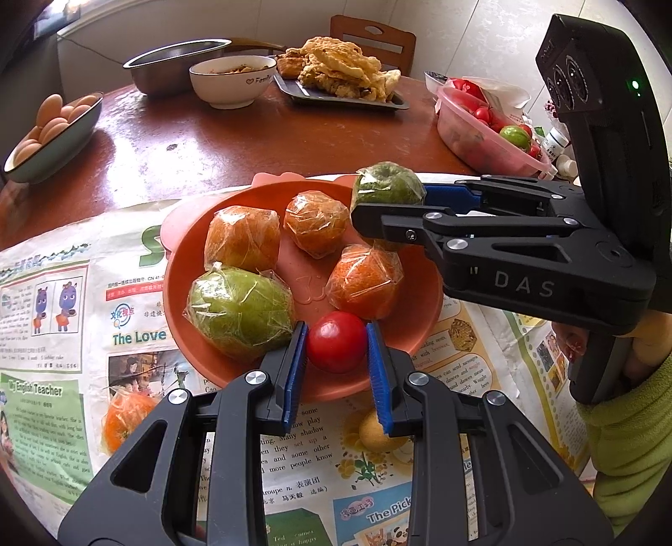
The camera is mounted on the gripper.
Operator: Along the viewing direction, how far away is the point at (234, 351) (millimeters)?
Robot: about 101 mm
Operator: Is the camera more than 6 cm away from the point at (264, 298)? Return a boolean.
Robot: true
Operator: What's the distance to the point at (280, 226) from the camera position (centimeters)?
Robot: about 16.9 cm
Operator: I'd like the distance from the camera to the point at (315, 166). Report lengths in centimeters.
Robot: about 22.5 cm
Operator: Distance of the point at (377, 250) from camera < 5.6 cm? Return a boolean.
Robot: false
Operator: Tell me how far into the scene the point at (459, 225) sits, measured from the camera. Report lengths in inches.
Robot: about 3.5 in
